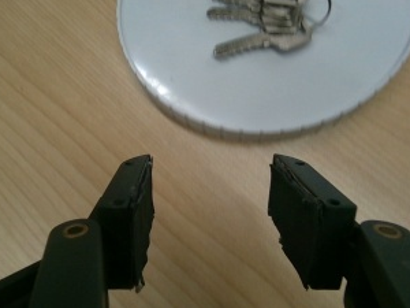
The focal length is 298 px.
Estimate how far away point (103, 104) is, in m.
0.183
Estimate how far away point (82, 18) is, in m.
0.200
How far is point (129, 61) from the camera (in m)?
0.171
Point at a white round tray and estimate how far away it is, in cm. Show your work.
Position in the image: (280, 87)
Opposite edges: (130, 67), (399, 67)
Size in pixels = 399 - 130 = 269 px
Actual size ≈ 14.0 cm
Distance = focal length · actual size / size in pixels = 298 · 14.0 / 269 = 15.5 cm
